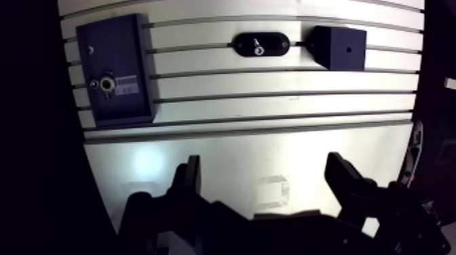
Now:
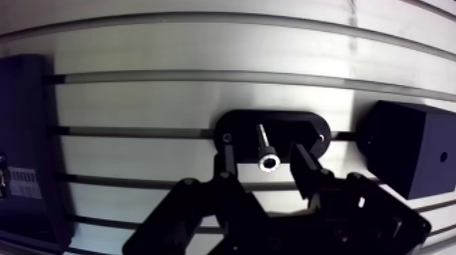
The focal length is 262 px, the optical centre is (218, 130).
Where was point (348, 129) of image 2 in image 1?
[300, 40]
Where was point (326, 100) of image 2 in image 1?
[286, 26]
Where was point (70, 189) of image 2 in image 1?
[157, 83]
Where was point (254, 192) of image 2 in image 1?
[255, 73]
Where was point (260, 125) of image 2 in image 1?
[254, 38]
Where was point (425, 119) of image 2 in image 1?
[330, 33]
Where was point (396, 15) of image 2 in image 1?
out of view
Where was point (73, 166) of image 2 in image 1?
[159, 69]
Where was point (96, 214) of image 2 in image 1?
[172, 95]
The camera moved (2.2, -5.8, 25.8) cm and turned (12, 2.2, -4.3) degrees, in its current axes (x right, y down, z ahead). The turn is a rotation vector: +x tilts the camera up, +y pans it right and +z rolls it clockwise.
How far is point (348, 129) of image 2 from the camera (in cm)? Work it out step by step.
In image 1: (300, 40)
Lens distortion: too large to triangulate
Depth by eye ≈ 22.7 cm
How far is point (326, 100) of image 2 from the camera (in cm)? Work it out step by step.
In image 1: (286, 26)
Lens distortion: too large to triangulate
Depth by eye ≈ 22.0 cm
